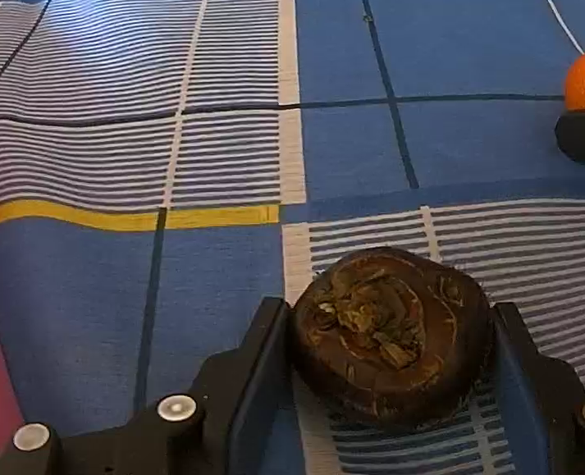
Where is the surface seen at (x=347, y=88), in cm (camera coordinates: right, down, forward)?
(2.0, -5.6, 18.3)

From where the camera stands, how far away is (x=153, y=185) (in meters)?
0.161

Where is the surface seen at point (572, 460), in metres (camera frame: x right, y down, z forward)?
(0.041, 0.036, 0.064)

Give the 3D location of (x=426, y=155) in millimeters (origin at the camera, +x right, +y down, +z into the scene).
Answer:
(44, -27, 161)

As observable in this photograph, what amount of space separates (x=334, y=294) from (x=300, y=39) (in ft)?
0.436

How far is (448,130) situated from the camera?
0.546ft

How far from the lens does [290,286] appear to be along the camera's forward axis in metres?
0.137

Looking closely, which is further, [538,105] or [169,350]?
[538,105]

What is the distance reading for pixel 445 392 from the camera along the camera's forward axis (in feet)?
0.320

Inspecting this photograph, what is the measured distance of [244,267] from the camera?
0.463 feet

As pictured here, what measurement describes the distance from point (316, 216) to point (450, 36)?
112 millimetres

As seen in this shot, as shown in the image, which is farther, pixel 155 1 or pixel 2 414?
pixel 155 1

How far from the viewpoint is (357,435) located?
110 mm

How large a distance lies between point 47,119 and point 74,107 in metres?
0.012

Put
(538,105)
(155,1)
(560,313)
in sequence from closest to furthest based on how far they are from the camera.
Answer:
(560,313)
(538,105)
(155,1)

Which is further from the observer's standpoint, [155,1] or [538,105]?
[155,1]

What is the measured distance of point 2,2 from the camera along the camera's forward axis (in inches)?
9.52

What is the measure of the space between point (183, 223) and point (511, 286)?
9.7 centimetres

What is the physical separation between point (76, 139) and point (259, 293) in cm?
9.6

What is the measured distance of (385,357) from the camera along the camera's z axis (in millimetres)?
102

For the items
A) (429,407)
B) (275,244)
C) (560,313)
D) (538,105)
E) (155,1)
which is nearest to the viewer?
(429,407)

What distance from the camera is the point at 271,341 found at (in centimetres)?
10.3

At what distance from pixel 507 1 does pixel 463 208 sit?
13.7cm
